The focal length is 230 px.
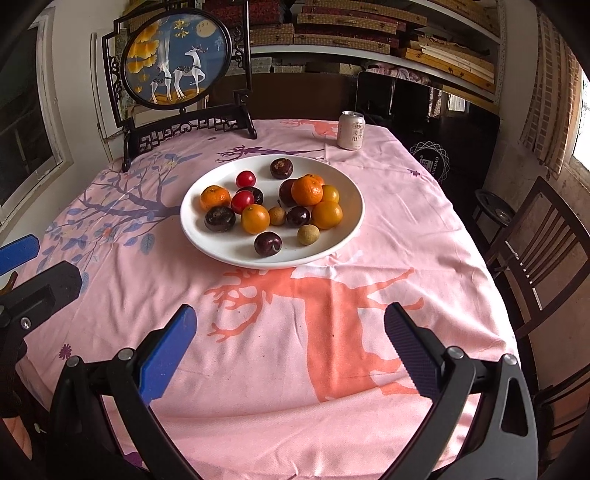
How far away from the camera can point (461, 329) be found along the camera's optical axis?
0.178 metres

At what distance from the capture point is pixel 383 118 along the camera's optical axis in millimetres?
1016

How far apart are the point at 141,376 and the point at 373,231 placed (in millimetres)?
301

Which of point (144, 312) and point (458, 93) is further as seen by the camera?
point (458, 93)

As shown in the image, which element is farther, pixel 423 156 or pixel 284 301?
pixel 423 156

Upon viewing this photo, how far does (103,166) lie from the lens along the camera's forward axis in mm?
1070

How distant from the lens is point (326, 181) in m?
0.364

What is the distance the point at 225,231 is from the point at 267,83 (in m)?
1.128

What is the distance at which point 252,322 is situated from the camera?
212 millimetres

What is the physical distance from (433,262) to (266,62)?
133.2cm

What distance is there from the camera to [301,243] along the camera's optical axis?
27.9cm

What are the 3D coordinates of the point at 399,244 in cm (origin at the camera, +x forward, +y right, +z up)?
(28.0, 14.4, -0.5)

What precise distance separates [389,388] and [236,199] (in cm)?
27.2

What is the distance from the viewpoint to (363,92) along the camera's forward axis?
0.947 meters

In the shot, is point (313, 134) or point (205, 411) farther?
point (313, 134)

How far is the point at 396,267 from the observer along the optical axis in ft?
0.839

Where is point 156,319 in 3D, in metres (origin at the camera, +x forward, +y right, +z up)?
(0.204, -0.147, -0.085)

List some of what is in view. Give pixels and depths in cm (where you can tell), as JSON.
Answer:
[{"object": "fruits", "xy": [277, 216], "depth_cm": 28.8}, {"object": "white plate", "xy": [221, 251]}, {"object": "round table", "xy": [368, 192], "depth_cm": 37.1}, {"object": "drink can", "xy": [351, 130], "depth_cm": 47.5}]
